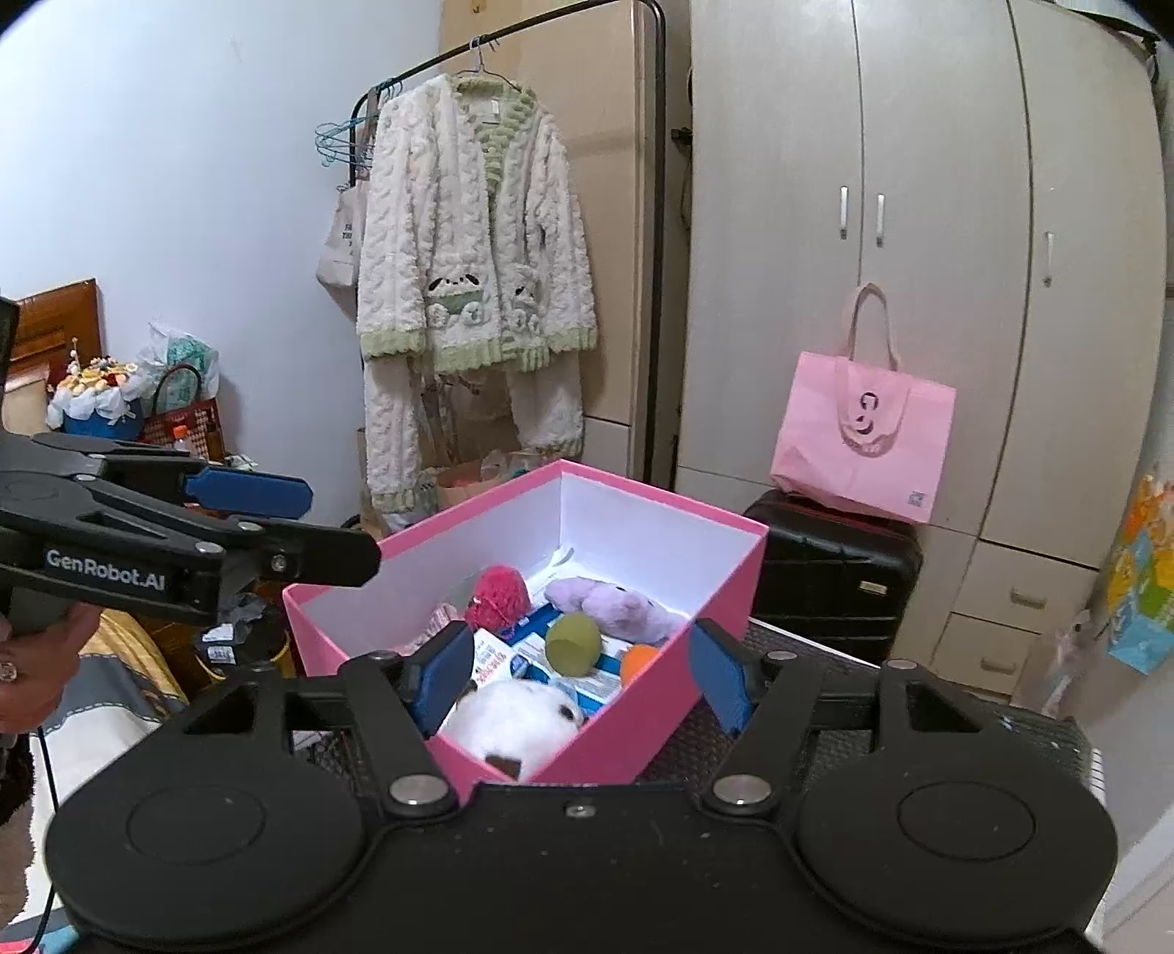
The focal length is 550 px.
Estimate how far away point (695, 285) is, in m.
1.05
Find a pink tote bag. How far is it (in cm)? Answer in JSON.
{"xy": [862, 435], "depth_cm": 88.5}
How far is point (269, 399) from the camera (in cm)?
135.0
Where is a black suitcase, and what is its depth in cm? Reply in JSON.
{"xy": [837, 577], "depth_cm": 88.7}
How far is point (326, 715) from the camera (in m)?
0.08
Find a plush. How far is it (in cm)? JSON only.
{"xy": [625, 614], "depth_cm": 39.2}
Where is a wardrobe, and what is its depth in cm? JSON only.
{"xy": [968, 157], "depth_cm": 66.1}
